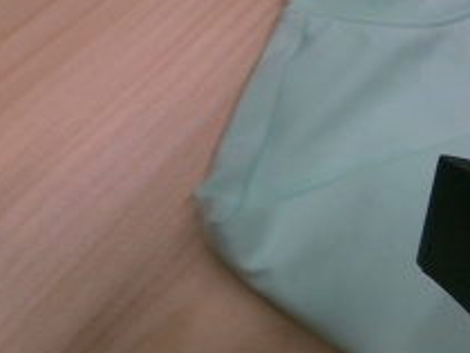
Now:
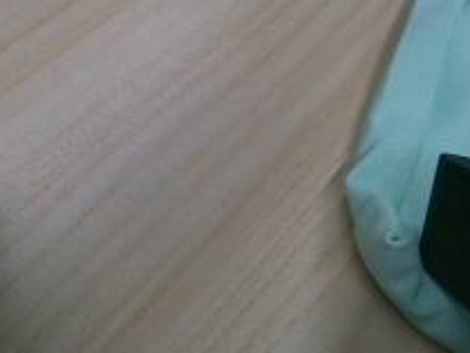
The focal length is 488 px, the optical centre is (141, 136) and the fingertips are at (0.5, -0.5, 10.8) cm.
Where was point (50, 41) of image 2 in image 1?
out of view
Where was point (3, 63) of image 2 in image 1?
out of view
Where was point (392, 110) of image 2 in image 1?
[236, 140]
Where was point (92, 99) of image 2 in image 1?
[23, 144]
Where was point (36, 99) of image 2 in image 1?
out of view
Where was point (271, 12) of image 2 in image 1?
[159, 67]
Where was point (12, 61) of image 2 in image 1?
out of view
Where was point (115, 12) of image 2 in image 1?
[42, 76]
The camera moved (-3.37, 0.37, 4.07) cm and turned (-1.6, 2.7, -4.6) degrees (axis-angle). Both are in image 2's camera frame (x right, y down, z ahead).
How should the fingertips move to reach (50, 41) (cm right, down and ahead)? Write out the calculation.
Match in image 1: out of view, so can't triangulate
Depth by eye ≈ 12.1 cm
Right of the camera = (x - centre x) · depth / focal length = (50 - 141) · 12.1 / 488 = -2.3 cm
Down from the camera = (y - centre y) · depth / focal length = (41 - 136) · 12.1 / 488 = -2.4 cm
From the fingertips = (right, down, depth) - fingertips = (-2.3, -2.4, 12.1) - (0.5, -0.5, 10.8) = (-2.8, -1.9, 1.3) cm
Would closing now pinch that exact spot? no
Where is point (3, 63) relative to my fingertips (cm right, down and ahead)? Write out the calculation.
Match in image 1: out of view, so can't triangulate
Depth by eye ≈ 11.8 cm
Right of the camera = (x - centre x) · depth / focal length = (3 - 141) · 11.8 / 488 = -3.3 cm
Down from the camera = (y - centre y) · depth / focal length = (63 - 136) · 11.8 / 488 = -1.8 cm
From the fingertips = (right, down, depth) - fingertips = (-3.3, -1.8, 11.8) - (0.5, -0.5, 10.8) = (-3.8, -1.3, 1.0) cm
Would closing now pinch that exact spot? maybe
